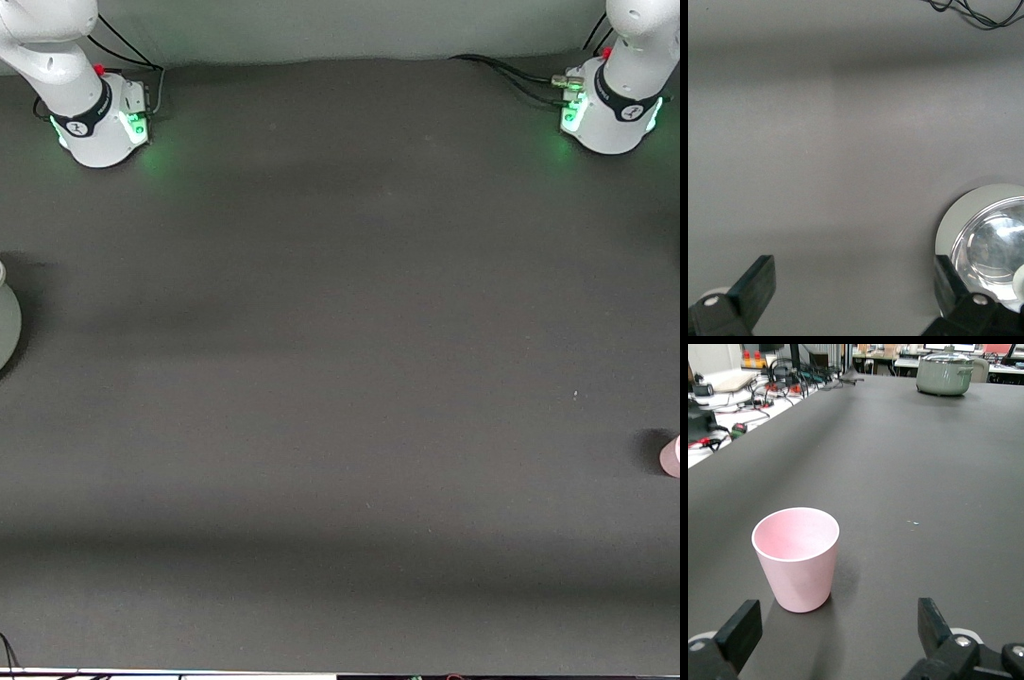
### Let me know the depth of the surface at (759,234).
Roughly 0.597 meters.

### Give the depth of the lid near (1022,256) relative to the camera.
Around 0.501 meters.

### What is the distance between the camera and the surface at (862,171)?
The depth is 0.562 meters.

### How far away from the viewer does the surface at (891,181) sit?
I'd say 0.556 meters.

